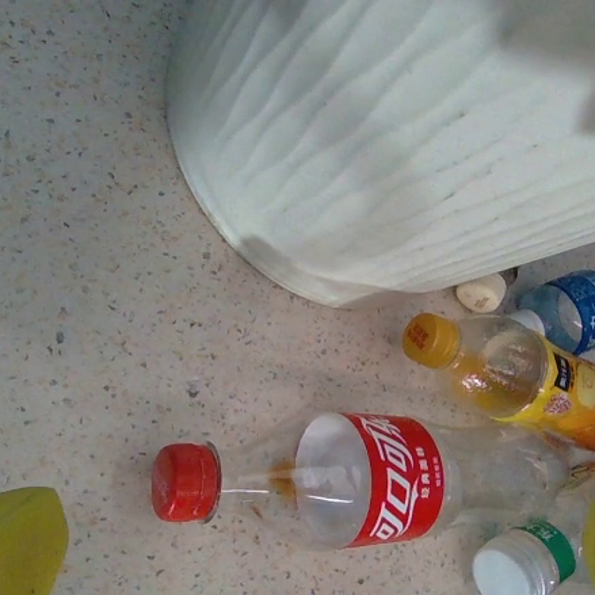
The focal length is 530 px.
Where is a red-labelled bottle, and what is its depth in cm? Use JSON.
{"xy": [338, 480], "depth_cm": 23.5}
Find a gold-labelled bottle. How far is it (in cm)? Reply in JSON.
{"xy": [503, 369], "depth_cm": 31.1}
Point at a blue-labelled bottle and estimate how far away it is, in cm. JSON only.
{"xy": [582, 311], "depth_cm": 37.8}
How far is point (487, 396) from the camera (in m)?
0.316
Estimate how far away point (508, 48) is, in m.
0.142
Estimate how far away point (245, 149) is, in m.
0.234
